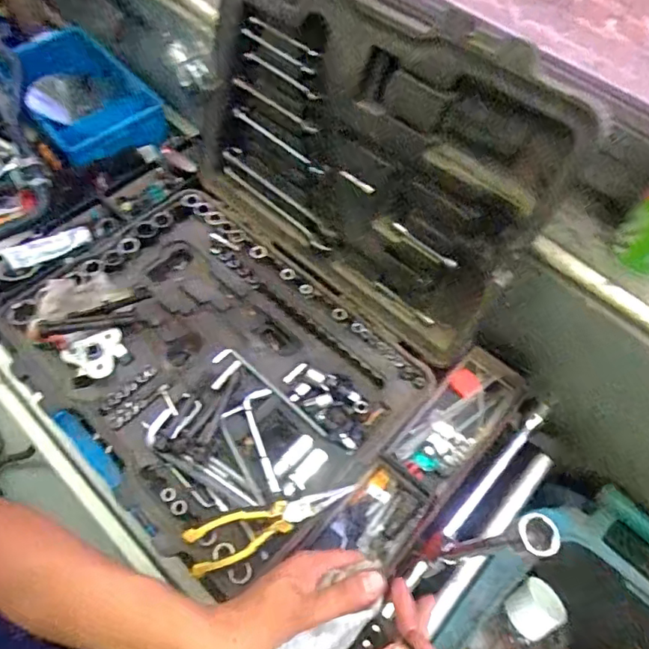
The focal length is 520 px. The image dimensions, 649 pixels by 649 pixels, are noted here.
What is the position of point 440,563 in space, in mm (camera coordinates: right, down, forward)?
(132, 272, 609)

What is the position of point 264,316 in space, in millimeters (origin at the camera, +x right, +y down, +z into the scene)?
(-86, -12, 755)

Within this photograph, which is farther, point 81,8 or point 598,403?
point 81,8

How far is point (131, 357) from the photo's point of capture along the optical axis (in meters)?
0.692

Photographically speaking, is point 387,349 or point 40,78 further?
point 40,78

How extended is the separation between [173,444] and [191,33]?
0.634 metres

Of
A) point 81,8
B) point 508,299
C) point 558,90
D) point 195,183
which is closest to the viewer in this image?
point 558,90

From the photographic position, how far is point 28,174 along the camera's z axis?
85.9cm

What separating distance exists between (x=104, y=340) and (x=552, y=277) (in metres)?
0.550

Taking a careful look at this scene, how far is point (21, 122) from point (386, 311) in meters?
0.765

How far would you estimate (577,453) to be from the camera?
70.9 cm

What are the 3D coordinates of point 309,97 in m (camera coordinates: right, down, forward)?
(-0.019, -0.290, 0.658)

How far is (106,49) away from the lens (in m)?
1.044

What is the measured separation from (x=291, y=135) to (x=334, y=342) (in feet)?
0.950

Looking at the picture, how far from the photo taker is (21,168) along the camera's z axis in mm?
873

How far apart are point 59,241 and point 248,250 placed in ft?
0.893

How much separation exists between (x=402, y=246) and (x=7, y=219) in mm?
665

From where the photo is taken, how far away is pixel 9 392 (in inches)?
32.30

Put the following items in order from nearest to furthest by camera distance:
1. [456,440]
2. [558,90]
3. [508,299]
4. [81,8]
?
[558,90], [508,299], [456,440], [81,8]

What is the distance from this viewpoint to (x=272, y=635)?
0.382 m

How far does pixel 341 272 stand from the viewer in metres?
0.731

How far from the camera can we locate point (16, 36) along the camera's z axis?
1009 millimetres

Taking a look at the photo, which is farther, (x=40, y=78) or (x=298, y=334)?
(x=40, y=78)
